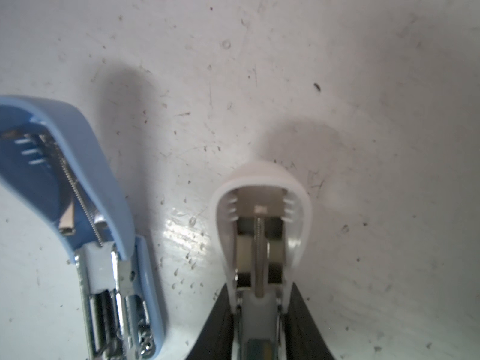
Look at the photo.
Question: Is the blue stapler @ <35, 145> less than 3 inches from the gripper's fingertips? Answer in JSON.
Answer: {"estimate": false}

